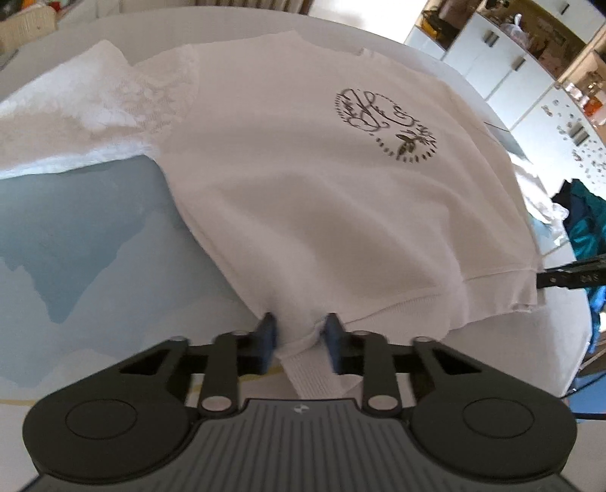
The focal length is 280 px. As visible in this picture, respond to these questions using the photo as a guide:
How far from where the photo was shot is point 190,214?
0.554ft

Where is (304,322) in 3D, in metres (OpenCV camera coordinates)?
(0.004, 0.035, 0.142)

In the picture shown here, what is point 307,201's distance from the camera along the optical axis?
0.184m

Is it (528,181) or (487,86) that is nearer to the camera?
(528,181)

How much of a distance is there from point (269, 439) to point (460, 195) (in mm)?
279

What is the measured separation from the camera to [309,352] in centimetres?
14.5

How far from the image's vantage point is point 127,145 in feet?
0.616

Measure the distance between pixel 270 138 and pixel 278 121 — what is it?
2.3cm

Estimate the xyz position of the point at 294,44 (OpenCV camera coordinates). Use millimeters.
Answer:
(-3, -295, 322)

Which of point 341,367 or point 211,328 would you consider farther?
point 211,328

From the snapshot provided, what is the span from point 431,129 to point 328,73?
0.471 ft

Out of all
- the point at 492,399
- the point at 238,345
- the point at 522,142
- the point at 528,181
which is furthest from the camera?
the point at 522,142

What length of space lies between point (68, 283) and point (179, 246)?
86 mm

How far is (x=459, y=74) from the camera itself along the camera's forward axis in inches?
20.63

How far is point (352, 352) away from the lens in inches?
3.91

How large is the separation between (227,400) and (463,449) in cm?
5.6

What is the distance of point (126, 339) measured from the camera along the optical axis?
146 mm

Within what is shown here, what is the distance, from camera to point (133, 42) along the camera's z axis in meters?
0.262

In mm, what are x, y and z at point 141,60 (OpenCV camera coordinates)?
(-188, -236, 248)

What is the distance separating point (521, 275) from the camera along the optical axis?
0.231m

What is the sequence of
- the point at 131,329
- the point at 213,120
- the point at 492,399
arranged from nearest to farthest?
1. the point at 492,399
2. the point at 131,329
3. the point at 213,120

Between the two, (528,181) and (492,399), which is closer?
(492,399)

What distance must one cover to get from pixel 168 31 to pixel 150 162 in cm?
27.6
